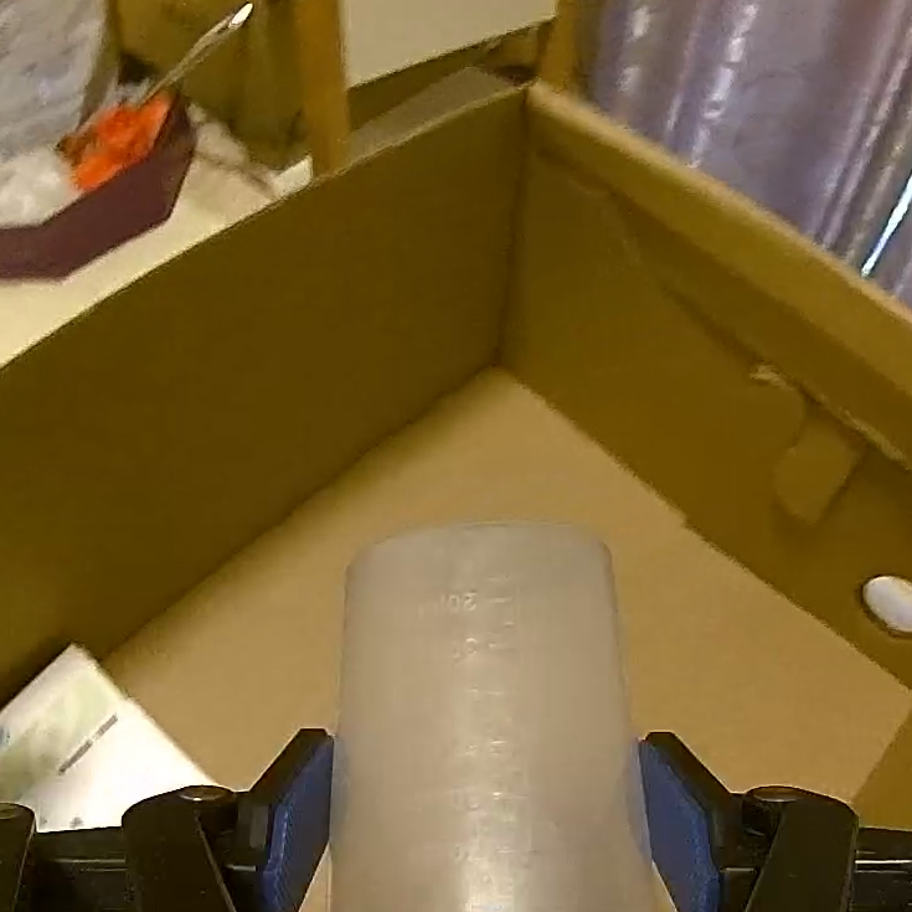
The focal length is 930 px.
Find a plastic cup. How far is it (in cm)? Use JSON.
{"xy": [480, 741], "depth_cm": 11.3}
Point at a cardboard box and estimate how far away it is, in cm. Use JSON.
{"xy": [245, 331], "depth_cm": 23.3}
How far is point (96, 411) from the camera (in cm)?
20.8
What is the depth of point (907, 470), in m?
0.234
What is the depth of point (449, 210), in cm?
26.5
